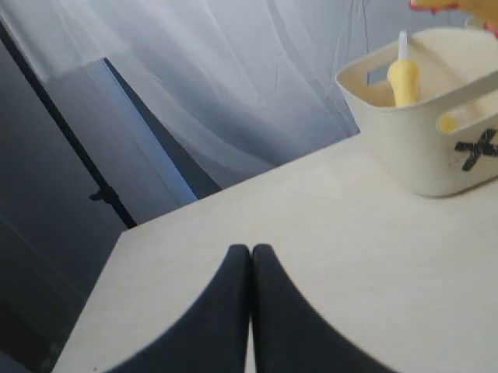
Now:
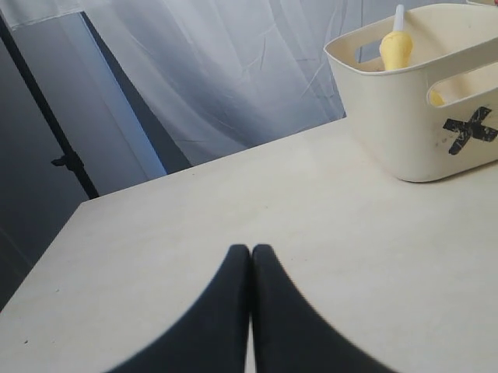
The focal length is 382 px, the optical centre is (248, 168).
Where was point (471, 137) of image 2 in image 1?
[481, 154]
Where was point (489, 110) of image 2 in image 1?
[495, 131]
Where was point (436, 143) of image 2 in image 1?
[449, 163]
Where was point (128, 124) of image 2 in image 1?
[155, 154]
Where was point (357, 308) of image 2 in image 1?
[393, 324]
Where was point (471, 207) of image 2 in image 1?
[487, 221]
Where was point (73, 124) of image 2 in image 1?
[104, 160]
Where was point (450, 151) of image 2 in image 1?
[463, 168]
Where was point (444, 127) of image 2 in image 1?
[455, 149]
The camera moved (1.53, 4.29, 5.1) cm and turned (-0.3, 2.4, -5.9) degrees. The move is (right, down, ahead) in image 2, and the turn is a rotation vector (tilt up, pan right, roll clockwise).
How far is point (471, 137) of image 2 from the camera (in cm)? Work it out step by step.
Same point in image 1: (481, 154)
Lens distortion: small
Corrected for the turn = (481, 154) rotated by (0.3, -2.4, 5.9) degrees = (460, 175)
Disparity in y = 175 − 137 = 38 px
Pixels from centre = 175 − 168 = 7 px
Depth = (focal length × move down − pixels from centre × move ahead) / disparity = (382 × 4.29 − 7 × 5.1) / 38 = (1638.78 − 35.7) / 38 = 1603.08 / 38 = 42.2 cm
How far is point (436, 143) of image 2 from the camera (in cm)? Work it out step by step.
Same point in image 1: (449, 163)
Lens distortion: small
Corrected for the turn = (449, 163) rotated by (0.3, -2.4, 5.9) degrees = (429, 181)
Disparity in y = 181 − 143 = 38 px
Pixels from centre = 181 − 168 = 13 px
Depth = (focal length × move down − pixels from centre × move ahead) / disparity = (382 × 4.29 − 13 × 5.1) / 38 = (1638.78 − 66.3) / 38 = 1572.48 / 38 = 41.4 cm
